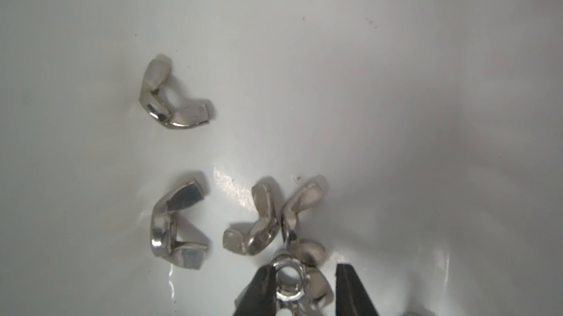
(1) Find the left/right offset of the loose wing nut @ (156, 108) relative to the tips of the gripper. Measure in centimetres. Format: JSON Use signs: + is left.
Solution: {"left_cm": 6.6}
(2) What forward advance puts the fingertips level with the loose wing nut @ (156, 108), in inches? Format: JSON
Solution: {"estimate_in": 1.7}
